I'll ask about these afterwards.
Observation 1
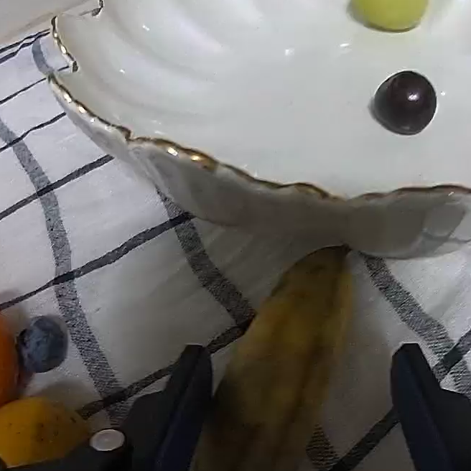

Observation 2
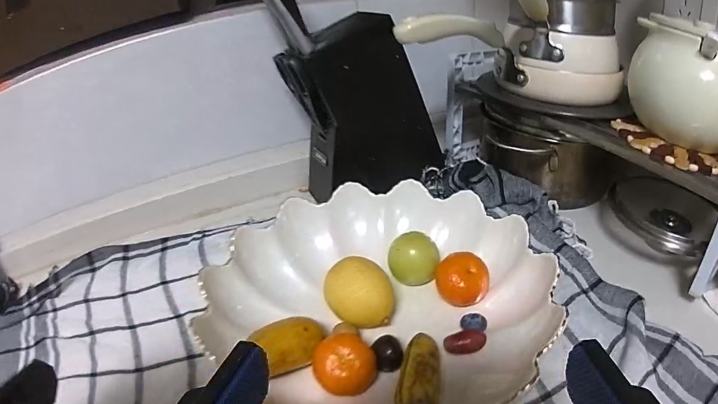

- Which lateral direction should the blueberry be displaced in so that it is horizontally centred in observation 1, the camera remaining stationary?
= right
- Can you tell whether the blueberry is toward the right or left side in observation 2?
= right
